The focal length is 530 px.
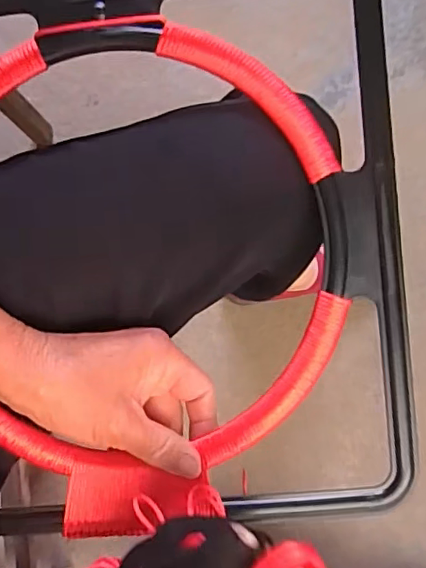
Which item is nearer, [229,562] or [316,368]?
[229,562]

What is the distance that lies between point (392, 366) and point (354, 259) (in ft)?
0.225

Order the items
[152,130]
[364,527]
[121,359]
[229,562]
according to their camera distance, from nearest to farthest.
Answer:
[229,562], [121,359], [152,130], [364,527]

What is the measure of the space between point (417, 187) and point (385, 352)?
625 mm

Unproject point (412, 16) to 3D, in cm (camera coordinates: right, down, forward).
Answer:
(35.1, -47.0, 100.0)

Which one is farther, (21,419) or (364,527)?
(364,527)

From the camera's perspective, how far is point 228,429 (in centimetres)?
32.1

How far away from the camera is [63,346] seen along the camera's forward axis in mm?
291

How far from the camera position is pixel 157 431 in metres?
0.300

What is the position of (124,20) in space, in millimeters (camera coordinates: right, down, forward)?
(-53, -154, 323)

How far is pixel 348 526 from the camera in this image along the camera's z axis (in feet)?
2.483

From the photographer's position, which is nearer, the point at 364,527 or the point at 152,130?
the point at 152,130

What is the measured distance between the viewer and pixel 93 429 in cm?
28.2

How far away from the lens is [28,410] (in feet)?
0.923

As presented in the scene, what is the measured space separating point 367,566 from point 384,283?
23.23 inches

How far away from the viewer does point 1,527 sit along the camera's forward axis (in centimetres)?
31.6

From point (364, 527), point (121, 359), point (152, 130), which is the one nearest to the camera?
point (121, 359)

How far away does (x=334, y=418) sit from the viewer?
821 mm

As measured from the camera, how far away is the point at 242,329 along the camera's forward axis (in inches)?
33.62

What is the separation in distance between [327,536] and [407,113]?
2.255ft

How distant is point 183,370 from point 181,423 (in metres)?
0.037

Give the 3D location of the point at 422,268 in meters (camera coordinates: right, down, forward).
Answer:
(0.325, -0.022, 0.861)

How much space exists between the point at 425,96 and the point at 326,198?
733 millimetres
